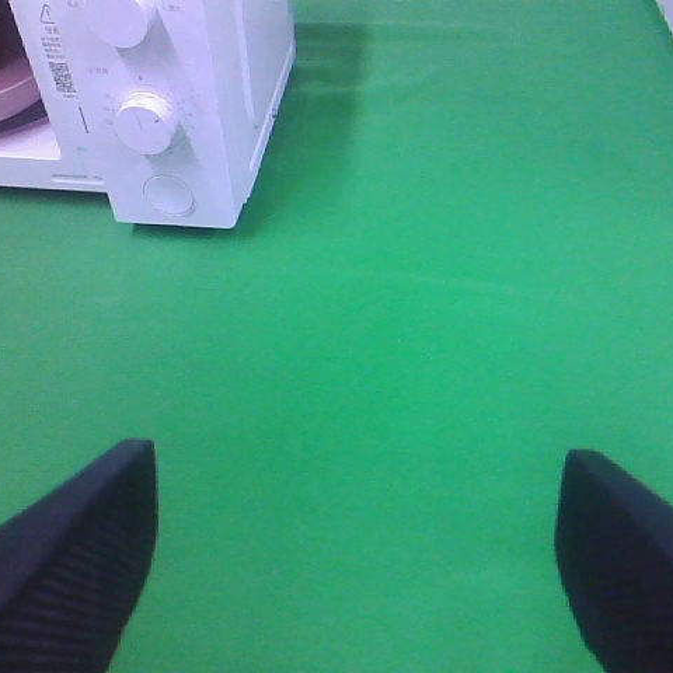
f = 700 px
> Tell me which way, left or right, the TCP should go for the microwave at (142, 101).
Hmm, left.
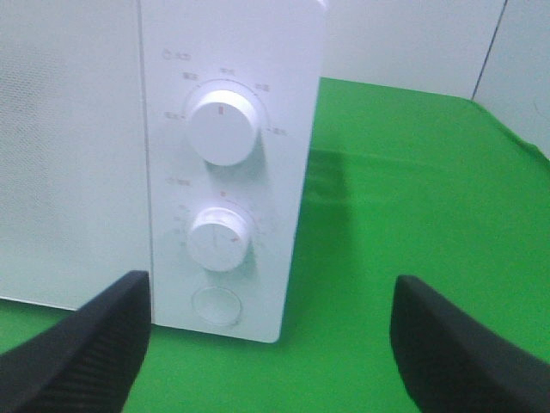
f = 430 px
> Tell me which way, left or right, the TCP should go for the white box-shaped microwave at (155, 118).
Hmm, left.
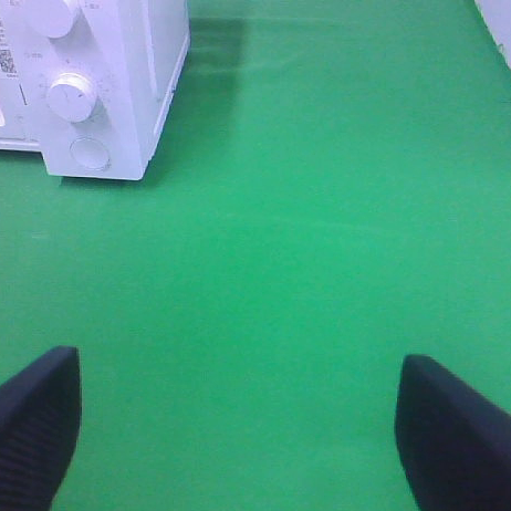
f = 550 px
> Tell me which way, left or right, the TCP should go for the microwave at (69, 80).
Hmm, left.
